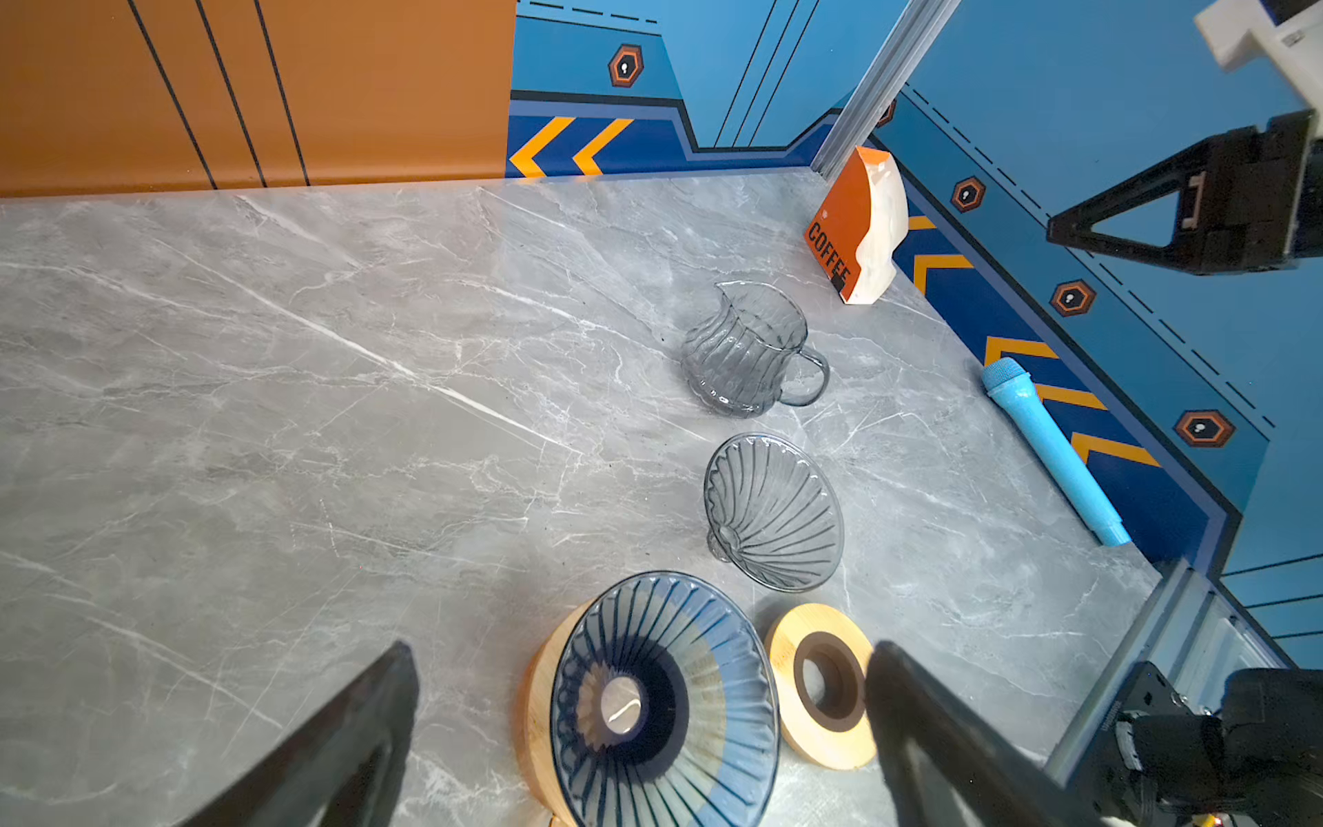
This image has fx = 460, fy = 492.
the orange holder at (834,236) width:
11.1 centimeters
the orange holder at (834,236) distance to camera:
63.0 centimeters
